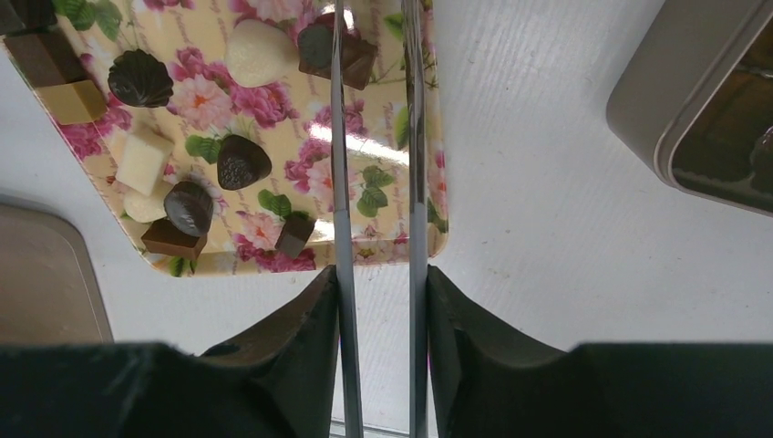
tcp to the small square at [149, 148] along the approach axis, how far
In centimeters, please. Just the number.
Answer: 8.9
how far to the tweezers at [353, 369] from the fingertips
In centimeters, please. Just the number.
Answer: 3.9
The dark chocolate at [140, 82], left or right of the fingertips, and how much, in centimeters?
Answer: 12.3 to the left
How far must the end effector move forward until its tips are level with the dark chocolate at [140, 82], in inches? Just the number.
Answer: 3.9
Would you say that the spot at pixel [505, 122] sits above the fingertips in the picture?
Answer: yes
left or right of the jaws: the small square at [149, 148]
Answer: left
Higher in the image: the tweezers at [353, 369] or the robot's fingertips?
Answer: the robot's fingertips
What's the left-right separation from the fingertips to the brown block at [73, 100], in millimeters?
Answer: 163 to the left
